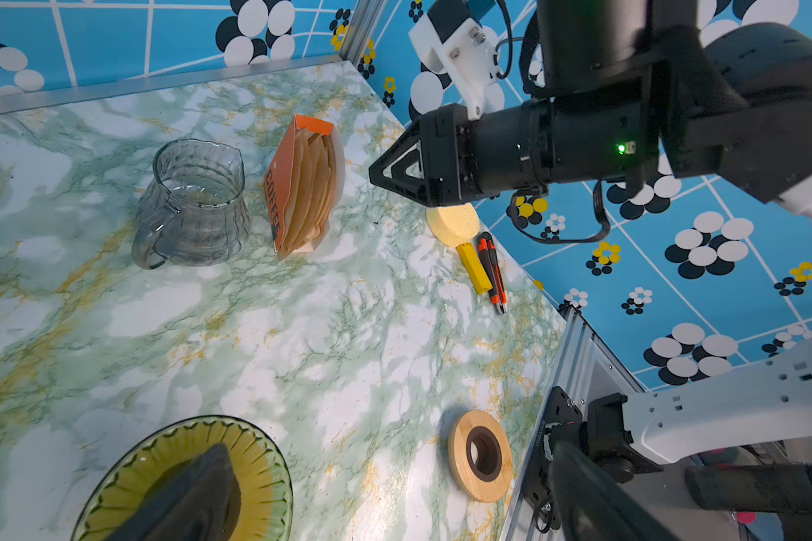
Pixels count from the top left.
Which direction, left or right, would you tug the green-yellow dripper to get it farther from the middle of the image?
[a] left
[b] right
[a] left
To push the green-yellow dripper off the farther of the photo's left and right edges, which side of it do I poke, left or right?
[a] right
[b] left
[b] left
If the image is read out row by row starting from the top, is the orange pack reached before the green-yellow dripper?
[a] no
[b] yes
[b] yes
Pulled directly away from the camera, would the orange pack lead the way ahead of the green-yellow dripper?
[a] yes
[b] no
[a] yes
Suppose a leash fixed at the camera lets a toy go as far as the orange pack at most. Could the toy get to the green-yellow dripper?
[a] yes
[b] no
[a] yes
